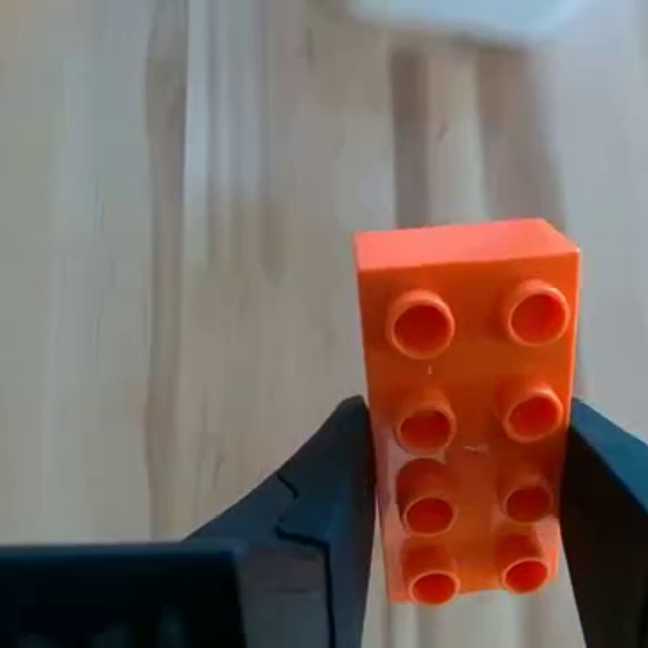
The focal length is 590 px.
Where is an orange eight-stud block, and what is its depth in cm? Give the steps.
Location: (470, 287)
Endpoints: (370, 421), (568, 404)
Apparent span = √((568 − 370)² + (421 − 404)²) = 199 px
Real span ≈ 2.9 cm
Distance from the camera = focal length × real span ÷ apparent span = 590 × 2.9 ÷ 199 = 8.6 cm
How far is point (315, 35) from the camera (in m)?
0.263
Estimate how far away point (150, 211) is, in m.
0.224
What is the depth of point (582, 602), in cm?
8.4
